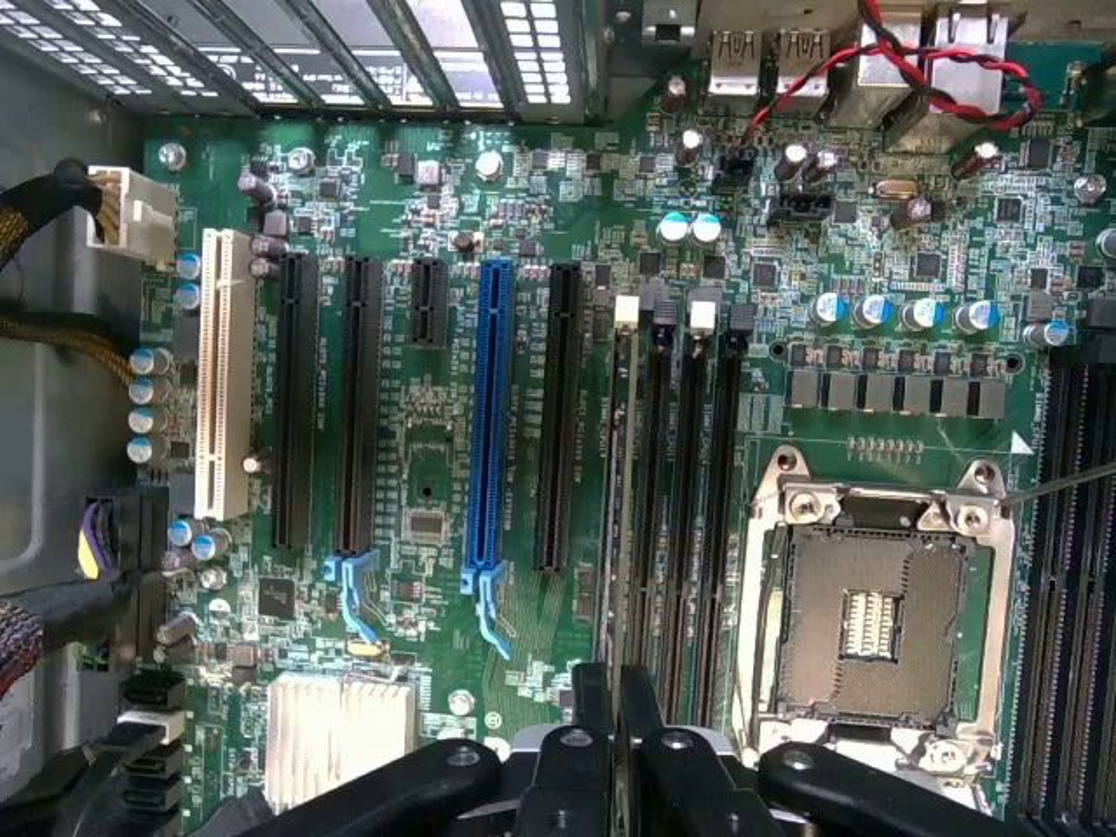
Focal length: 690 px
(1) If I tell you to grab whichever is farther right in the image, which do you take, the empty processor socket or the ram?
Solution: the empty processor socket
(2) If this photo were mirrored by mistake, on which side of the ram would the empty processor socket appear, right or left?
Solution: left
